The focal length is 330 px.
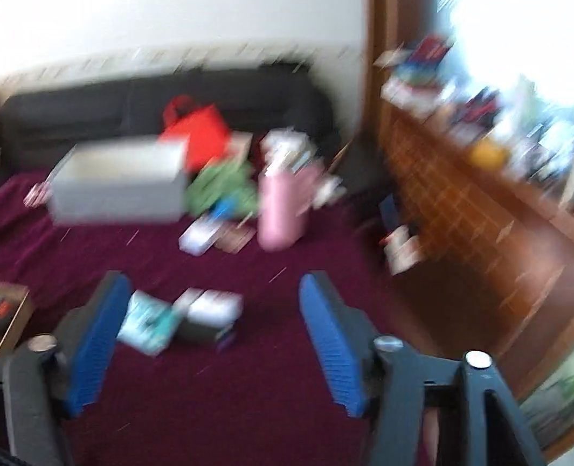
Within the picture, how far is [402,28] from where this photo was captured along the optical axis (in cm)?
117.6

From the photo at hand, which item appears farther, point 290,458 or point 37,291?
point 37,291

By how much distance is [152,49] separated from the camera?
142.4 cm

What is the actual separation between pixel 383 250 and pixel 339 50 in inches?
44.06

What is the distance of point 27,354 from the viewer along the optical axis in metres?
0.06

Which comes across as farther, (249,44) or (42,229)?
(249,44)

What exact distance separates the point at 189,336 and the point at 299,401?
0.16 m

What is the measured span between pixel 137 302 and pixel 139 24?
1.57 metres

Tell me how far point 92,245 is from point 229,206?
0.908ft

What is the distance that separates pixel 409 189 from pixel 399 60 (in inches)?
19.05

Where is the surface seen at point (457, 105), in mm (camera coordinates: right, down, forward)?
(636, -418, 1015)

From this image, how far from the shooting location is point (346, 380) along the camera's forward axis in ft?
0.27

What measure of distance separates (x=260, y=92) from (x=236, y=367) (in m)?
1.38

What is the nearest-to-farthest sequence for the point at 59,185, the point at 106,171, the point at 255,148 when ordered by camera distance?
1. the point at 59,185
2. the point at 106,171
3. the point at 255,148

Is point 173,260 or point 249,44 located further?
point 249,44

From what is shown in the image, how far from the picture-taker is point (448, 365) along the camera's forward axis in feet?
0.28

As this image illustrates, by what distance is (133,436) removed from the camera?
291 mm

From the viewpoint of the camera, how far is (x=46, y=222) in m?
0.56

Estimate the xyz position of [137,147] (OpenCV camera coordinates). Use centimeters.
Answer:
(-33.9, -19.4, 68.8)

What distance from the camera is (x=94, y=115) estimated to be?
52.61 inches

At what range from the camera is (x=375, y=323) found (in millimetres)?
456

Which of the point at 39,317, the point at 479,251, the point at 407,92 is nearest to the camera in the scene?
the point at 39,317

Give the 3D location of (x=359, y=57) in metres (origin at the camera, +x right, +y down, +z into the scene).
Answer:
(0.454, -0.963, 1.674)
